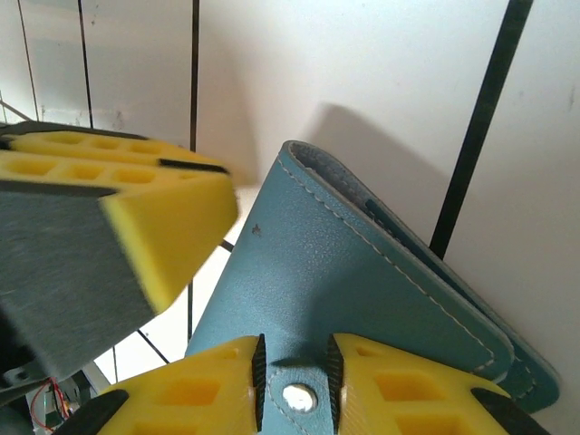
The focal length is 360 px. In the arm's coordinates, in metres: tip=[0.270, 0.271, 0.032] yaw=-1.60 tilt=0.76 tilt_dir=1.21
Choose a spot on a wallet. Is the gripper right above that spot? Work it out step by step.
Wallet: at (324, 262)
Spot straight below the gripper: (301, 350)
Error right in the image ~ 0.007 m
Error up in the image ~ 0.026 m
Image right, in the arm's axes = (cos(yaw), sin(yaw)) = (cos(-1.60), sin(-1.60)) = (-0.029, -1.000)
Image up, in the arm's axes = (-sin(yaw), cos(yaw)) = (1.000, -0.029)
Move = error right * image right + error up * image up = 0.007 * (-0.029, -1.000) + 0.026 * (1.000, -0.029) = (0.026, -0.008) m
Goal = tip + move = (0.270, 0.271) + (0.026, -0.008) = (0.296, 0.263) m
Distance to move = sqrt(0.026**2 + (-0.008)**2) = 0.027 m
Lined up (within 0.02 m)? 0.027 >= 0.02, so no
